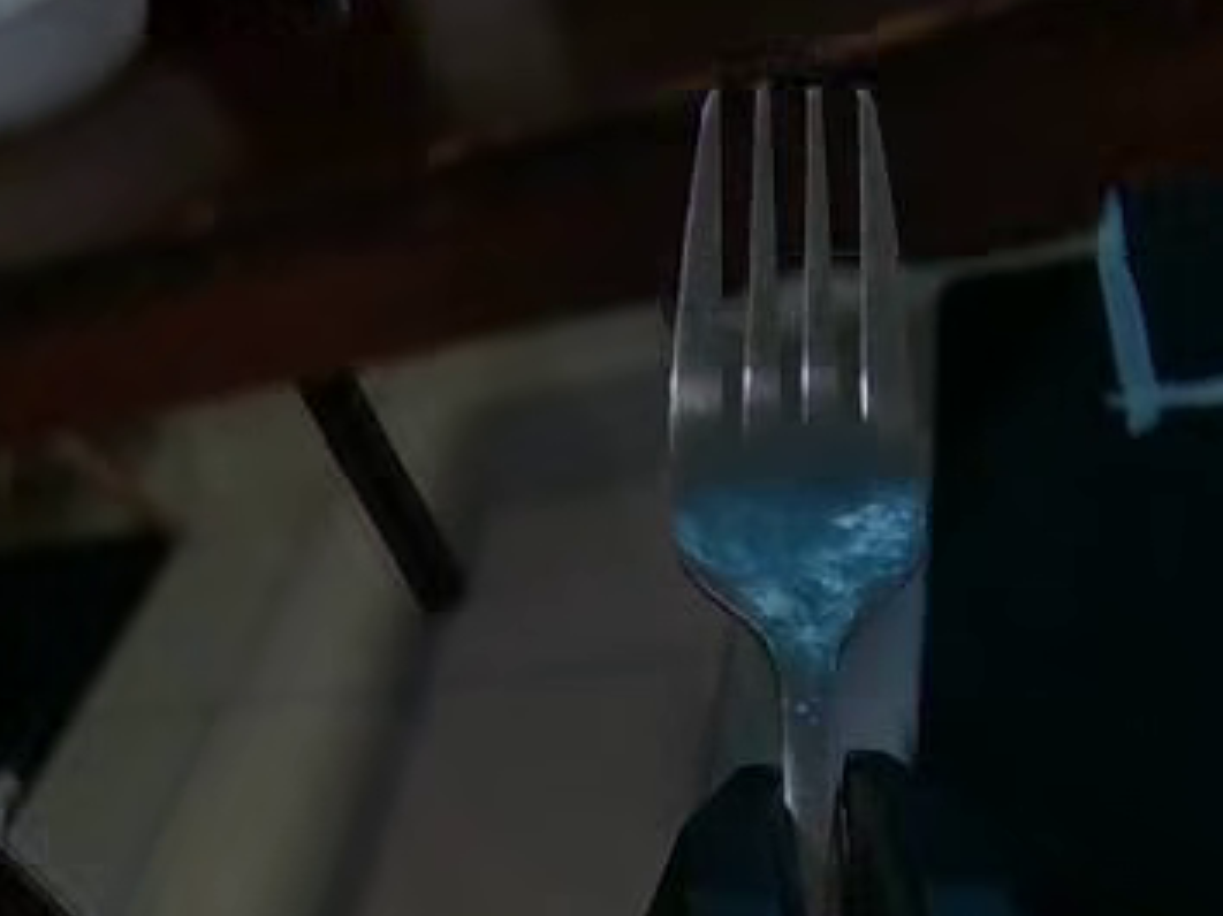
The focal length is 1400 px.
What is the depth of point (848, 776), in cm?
9.5
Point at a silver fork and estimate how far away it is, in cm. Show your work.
Pixel: (799, 433)
Opposite edges: (682, 551), (920, 551)
Apparent size = 920 - 682 = 238 px
Real size ≈ 2.1 cm
Depth = focal length · real size / apparent size = 1400 · 2.1 / 238 = 12.4 cm
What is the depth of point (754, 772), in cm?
9.8
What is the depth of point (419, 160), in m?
0.434
